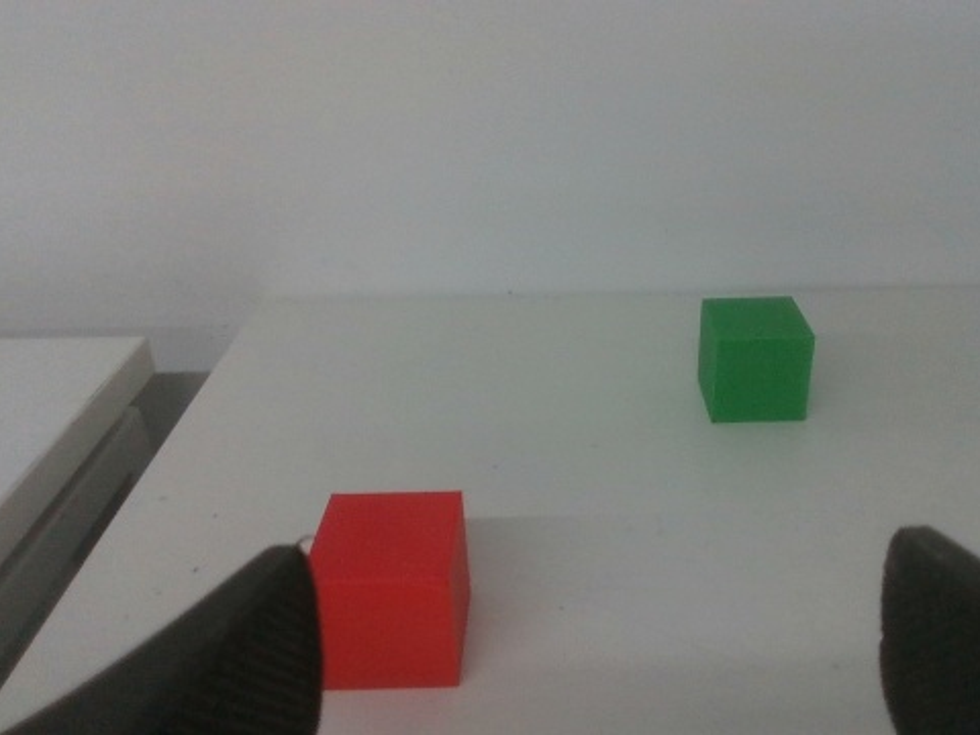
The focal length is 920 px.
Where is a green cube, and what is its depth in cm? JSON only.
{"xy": [754, 358], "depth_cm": 48.8}
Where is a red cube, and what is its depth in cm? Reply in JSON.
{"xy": [390, 584], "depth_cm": 32.0}
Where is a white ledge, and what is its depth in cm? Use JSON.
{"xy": [19, 450], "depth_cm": 48.3}
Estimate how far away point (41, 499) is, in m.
0.468
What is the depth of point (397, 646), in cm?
33.3
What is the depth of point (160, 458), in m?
0.486
